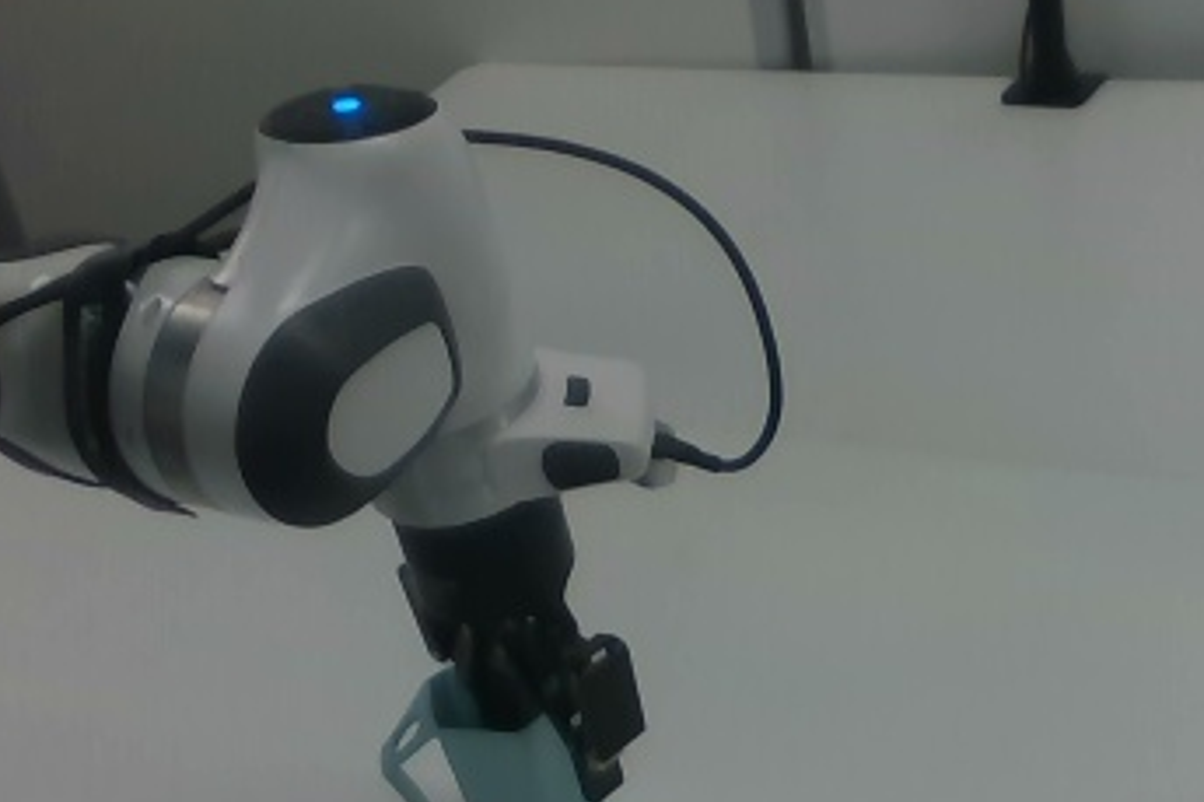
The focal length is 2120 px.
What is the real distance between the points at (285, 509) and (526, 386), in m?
0.14
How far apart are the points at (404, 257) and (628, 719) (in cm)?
25.6
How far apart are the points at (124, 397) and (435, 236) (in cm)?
13.2
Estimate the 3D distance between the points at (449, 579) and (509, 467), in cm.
6.8
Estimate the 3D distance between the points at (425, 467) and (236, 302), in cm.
12.5
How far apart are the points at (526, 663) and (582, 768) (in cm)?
6.2
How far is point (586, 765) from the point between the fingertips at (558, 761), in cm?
4.8
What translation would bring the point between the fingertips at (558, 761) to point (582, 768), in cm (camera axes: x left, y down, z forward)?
-1.5, -0.1, -4.6
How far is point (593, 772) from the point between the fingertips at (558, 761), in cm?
4.8
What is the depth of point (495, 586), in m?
0.92
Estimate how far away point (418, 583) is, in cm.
93.3
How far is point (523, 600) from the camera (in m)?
0.93
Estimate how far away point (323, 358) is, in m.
0.77
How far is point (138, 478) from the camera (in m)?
0.80
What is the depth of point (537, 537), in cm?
92.2
